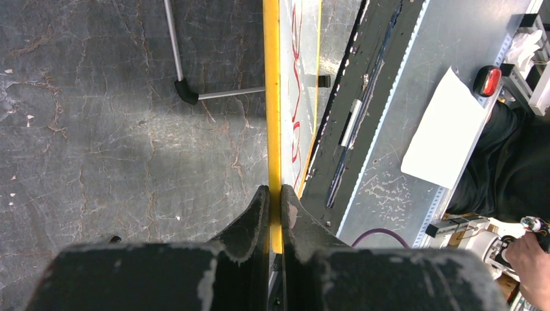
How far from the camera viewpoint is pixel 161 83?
9.44 inches

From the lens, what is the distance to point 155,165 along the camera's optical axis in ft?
0.86

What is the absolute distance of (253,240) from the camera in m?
0.08

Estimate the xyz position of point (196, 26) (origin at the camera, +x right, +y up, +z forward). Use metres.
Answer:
(-0.072, 0.113, 0.240)

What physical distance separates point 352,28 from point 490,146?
2.834 ft

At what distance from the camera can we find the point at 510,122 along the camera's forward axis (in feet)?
2.96

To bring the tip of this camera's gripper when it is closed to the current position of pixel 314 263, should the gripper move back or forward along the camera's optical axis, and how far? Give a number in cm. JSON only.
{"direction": "back", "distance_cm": 11.5}

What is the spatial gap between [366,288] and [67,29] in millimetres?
248

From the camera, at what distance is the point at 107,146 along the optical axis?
233 millimetres

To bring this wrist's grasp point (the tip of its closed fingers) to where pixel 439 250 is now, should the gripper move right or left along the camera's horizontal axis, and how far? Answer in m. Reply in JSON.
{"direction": "right", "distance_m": 0.022}

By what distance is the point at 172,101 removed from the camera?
25.1cm

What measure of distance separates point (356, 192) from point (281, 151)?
0.38m

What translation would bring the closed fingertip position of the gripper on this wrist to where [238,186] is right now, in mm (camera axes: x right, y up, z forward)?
(-46, -17, 178)

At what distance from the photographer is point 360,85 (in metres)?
0.39

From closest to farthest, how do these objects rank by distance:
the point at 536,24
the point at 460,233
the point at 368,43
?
the point at 368,43 → the point at 536,24 → the point at 460,233

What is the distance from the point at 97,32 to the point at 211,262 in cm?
23.5

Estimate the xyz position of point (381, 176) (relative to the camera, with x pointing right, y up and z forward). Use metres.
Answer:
(0.184, -0.036, 0.502)

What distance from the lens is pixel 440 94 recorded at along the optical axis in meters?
0.52

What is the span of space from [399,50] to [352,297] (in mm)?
451

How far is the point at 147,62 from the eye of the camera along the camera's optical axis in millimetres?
228

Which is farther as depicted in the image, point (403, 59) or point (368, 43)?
point (403, 59)

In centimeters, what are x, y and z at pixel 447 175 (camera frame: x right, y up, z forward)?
(41.0, -4.7, 68.1)

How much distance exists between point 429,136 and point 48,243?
1.949 ft

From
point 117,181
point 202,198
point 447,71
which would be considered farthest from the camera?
point 447,71

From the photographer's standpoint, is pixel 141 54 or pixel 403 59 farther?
pixel 403 59

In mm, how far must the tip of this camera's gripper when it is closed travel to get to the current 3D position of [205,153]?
158

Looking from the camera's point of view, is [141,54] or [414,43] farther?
[414,43]
